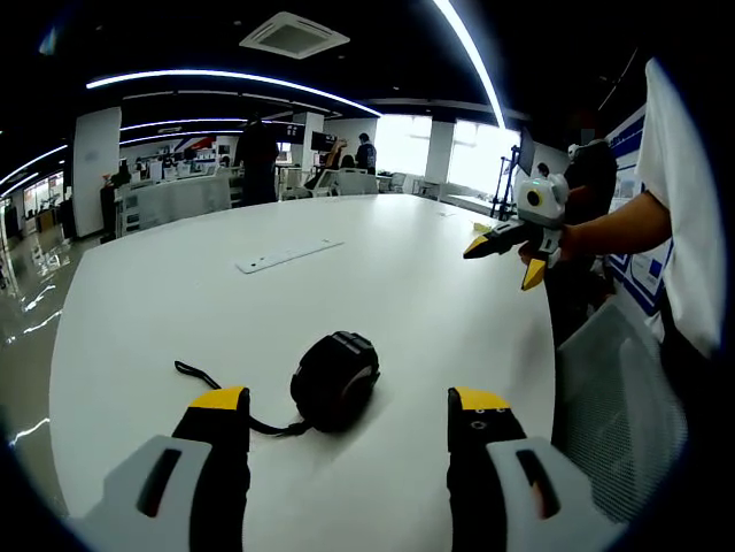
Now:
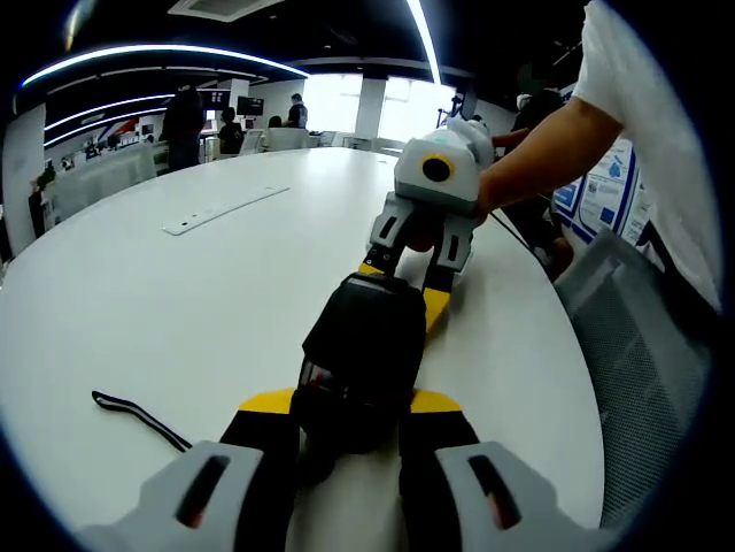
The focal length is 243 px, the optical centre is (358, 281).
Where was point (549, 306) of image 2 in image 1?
[541, 368]
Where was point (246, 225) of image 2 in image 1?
[303, 274]
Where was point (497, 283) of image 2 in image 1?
[494, 343]
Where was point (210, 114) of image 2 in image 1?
[286, 146]
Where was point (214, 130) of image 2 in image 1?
[289, 162]
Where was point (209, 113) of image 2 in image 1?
[284, 145]
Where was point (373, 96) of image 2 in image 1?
[442, 139]
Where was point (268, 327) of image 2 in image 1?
[302, 349]
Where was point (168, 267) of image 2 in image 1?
[241, 296]
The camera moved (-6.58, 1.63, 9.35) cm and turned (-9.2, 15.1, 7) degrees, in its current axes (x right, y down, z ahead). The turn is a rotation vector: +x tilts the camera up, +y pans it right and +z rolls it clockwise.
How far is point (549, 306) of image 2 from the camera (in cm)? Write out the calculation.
In image 1: (541, 368)
Lens distortion: too large to triangulate
Estimated depth ≈ 27.0 cm
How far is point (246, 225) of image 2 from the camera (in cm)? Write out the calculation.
In image 1: (303, 274)
Lens distortion: too large to triangulate
Estimated depth ≈ 32.6 cm
